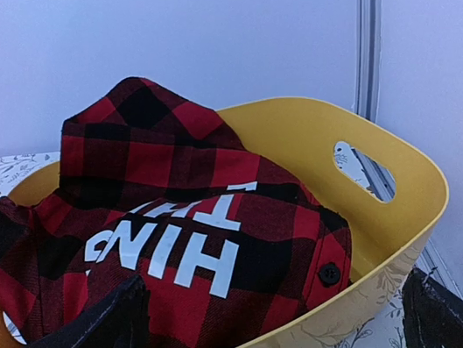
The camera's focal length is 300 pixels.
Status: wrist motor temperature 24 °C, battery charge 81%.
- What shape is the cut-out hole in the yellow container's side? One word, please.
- Oval
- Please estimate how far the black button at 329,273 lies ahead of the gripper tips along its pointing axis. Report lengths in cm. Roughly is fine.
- 5 cm.
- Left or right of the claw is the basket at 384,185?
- Right.
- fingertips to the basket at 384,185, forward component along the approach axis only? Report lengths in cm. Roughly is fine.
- 23 cm.
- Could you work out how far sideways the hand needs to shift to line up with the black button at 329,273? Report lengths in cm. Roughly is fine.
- Right by 3 cm.
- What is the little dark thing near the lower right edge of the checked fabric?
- It is a black button.
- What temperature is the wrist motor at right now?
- The wrist motor is at 24 °C.
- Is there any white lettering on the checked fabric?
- Yes, there is.
